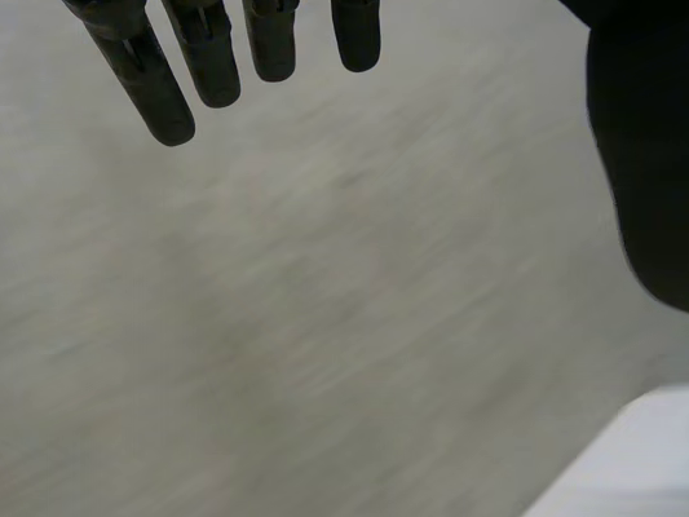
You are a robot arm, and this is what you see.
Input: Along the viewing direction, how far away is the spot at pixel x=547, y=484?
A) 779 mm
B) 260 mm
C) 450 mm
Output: A
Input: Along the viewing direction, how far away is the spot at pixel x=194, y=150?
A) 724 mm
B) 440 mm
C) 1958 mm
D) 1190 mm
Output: A
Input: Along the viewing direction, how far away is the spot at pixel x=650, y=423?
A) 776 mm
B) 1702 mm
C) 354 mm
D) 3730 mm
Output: A
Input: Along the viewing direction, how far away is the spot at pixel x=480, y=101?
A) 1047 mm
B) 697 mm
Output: A
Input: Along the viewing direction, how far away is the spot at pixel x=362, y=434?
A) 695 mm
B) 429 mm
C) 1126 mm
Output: A
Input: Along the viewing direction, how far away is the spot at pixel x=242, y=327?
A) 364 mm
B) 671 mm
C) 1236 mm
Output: B
